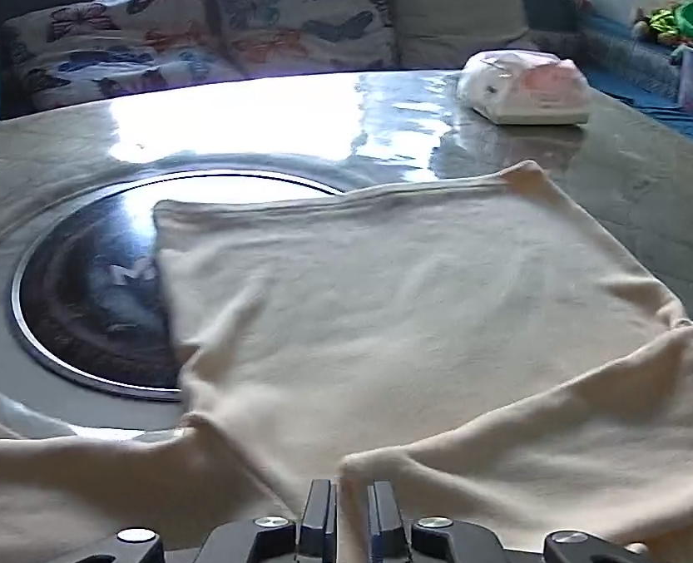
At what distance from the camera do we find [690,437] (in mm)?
246

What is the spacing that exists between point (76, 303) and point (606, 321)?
0.947 feet

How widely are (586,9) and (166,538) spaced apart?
116.06 inches

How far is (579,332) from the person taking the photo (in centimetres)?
30.8

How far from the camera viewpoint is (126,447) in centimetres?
21.0

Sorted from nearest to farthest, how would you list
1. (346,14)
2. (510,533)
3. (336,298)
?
(510,533) < (336,298) < (346,14)

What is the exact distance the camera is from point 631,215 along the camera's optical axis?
45.0cm

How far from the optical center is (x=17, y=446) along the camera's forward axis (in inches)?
8.27

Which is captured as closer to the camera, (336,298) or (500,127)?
(336,298)

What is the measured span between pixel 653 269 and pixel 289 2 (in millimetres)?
1753

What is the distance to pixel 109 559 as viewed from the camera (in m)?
0.083

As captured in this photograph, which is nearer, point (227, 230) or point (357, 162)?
point (227, 230)

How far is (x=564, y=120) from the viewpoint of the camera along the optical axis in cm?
60.3

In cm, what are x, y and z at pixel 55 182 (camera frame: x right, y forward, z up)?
(-22.1, 43.2, 8.0)

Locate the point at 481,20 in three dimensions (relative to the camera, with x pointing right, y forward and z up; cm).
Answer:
(49.7, 213.9, 98.9)

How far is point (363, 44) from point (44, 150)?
1.673m

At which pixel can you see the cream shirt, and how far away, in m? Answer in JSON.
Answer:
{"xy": [414, 293], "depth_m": 0.330}

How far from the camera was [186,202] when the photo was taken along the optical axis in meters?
0.390
